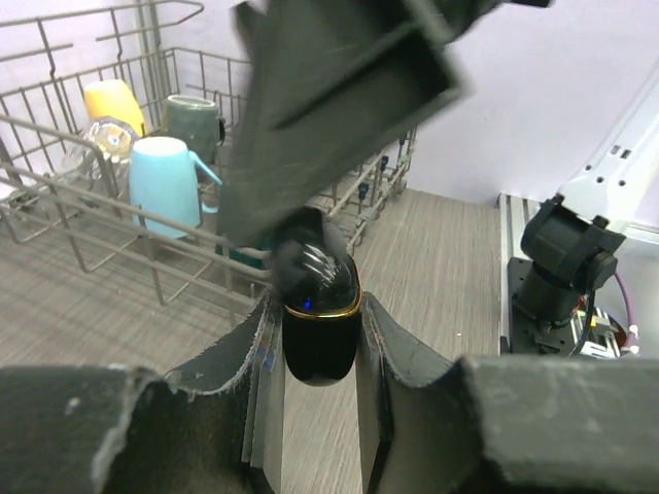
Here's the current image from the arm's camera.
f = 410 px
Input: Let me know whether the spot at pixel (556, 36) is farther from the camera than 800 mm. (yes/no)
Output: no
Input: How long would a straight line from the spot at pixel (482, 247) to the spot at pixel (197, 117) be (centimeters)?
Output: 46.8 cm
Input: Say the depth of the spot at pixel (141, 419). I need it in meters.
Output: 0.037 m
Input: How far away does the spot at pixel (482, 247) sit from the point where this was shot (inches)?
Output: 23.9 in
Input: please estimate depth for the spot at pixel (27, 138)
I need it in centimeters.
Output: 56.8 cm
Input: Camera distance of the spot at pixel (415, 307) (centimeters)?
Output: 49.3 cm
